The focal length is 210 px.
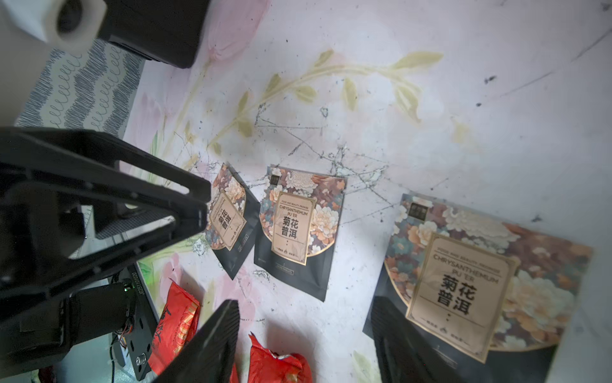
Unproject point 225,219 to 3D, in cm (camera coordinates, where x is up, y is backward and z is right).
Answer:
(-3.2, -23.0, -8.3)

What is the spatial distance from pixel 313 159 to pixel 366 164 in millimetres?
45

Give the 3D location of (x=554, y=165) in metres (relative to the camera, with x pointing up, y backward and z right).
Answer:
(0.010, -0.103, 0.121)

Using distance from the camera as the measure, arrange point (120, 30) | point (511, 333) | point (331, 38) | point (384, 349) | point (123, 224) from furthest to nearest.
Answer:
point (120, 30) > point (331, 38) > point (123, 224) > point (511, 333) > point (384, 349)

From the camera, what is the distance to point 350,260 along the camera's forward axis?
0.509 feet

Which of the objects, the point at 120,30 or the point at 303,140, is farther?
the point at 120,30

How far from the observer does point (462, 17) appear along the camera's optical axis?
12.9 cm

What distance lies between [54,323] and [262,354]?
29.1 centimetres

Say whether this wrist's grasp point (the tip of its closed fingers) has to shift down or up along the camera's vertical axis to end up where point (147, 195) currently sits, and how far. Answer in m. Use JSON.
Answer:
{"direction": "up", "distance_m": 0.047}

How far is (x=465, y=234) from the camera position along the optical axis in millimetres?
119

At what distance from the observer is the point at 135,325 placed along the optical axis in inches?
12.04

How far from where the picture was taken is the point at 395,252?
137mm

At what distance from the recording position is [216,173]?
0.253 m

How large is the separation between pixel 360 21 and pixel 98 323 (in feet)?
1.487

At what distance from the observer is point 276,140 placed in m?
0.204

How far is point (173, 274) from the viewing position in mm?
283

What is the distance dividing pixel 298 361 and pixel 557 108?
20.1cm

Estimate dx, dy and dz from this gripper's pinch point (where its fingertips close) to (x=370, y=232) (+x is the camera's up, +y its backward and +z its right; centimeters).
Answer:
(2.1, -5.3, 4.6)

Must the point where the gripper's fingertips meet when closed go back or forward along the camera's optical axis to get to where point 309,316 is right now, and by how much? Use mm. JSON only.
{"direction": "forward", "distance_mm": 73}

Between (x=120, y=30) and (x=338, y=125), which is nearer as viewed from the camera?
(x=338, y=125)

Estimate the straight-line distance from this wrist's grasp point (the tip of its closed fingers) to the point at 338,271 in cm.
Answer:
6.9

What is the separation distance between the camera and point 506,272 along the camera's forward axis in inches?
4.23

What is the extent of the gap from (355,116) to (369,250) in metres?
0.091

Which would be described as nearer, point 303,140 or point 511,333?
point 511,333

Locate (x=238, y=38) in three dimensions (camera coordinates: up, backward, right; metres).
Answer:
(0.163, -0.252, -0.075)

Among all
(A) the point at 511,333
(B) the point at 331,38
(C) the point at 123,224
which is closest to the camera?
(A) the point at 511,333

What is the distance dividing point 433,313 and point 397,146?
9.6 centimetres
